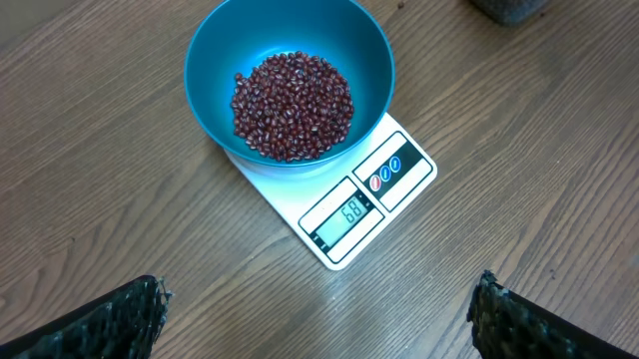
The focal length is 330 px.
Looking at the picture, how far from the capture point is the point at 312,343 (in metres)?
0.296

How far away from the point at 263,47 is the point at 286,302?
9.78 inches

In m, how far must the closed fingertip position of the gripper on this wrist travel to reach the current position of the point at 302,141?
0.213

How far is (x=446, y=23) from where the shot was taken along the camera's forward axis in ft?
1.307

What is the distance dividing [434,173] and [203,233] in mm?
239

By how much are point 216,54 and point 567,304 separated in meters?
0.410

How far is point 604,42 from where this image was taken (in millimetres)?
401

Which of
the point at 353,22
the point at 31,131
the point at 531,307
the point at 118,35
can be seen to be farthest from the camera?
the point at 118,35

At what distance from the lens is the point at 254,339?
11.60 inches

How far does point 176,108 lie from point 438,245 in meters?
0.314

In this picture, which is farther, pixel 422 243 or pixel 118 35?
pixel 118 35

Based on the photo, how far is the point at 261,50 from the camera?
1.051 ft

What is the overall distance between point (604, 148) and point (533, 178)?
9.7 cm

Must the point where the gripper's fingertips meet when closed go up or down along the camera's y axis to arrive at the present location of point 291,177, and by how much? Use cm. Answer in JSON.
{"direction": "up", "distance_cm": 3.7}

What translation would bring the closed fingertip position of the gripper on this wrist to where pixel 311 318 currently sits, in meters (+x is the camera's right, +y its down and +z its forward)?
(-0.009, 0.095, 0.206)

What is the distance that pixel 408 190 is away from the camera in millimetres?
323

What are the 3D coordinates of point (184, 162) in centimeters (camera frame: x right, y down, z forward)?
(-14.3, -1.9, 33.7)

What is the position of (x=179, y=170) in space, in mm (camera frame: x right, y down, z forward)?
(-147, -11, 335)

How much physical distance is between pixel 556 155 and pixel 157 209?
0.431 meters

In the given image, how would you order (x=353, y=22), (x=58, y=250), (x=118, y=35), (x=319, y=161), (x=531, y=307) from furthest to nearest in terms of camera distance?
(x=118, y=35)
(x=58, y=250)
(x=353, y=22)
(x=319, y=161)
(x=531, y=307)

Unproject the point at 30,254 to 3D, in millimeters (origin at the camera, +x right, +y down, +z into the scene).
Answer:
(-278, 71, 307)

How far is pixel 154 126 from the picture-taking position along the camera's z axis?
347 millimetres

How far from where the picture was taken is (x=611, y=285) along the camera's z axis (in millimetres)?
322

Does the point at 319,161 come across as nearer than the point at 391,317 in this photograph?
Yes

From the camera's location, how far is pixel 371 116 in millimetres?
281

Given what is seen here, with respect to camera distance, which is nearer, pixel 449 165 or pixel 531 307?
pixel 531 307

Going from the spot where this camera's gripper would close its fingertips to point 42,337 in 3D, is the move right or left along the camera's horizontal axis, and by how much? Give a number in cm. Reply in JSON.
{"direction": "left", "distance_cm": 5.1}
